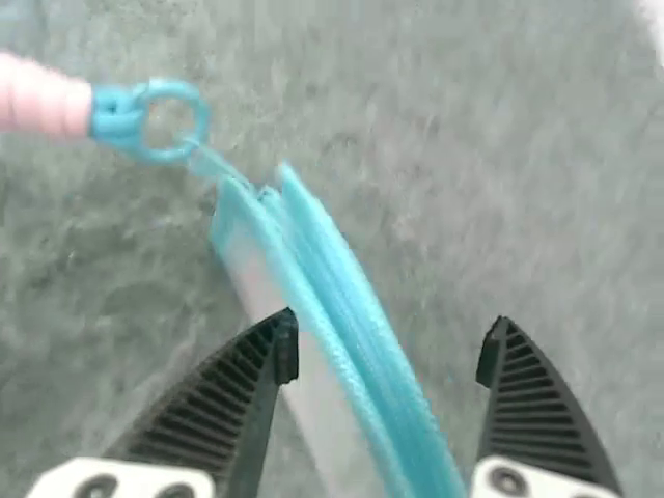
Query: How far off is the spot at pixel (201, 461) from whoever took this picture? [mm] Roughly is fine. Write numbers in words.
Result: eighty millimetres
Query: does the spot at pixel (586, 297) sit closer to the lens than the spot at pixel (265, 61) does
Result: no
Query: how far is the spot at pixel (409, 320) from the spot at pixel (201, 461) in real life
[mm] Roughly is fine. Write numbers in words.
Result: one hundred sixty-five millimetres
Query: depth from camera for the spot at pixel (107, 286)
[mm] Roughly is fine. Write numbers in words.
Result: one hundred ninety-five millimetres
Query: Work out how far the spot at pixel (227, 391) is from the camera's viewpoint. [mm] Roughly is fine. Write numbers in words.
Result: ninety-nine millimetres
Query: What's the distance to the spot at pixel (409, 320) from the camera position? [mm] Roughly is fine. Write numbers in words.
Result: two hundred thirty-five millimetres
